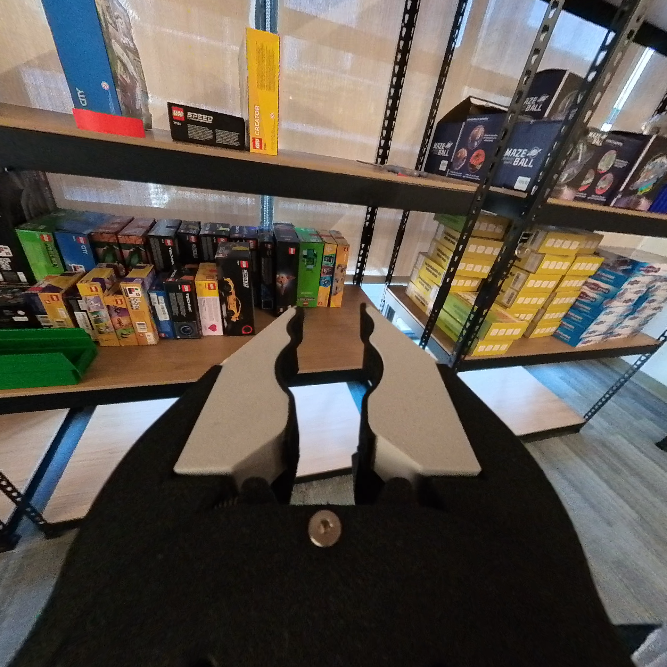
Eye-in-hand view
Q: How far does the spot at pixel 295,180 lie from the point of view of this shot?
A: The spot at pixel 295,180 sits 53.2 centimetres from the camera.
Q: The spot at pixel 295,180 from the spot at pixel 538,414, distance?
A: The estimated distance from the spot at pixel 538,414 to the spot at pixel 295,180 is 185.2 centimetres.
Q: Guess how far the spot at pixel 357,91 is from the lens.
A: The z-distance from the camera to the spot at pixel 357,91 is 96.9 centimetres.
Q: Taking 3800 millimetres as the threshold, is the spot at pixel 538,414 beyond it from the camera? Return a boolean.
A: false
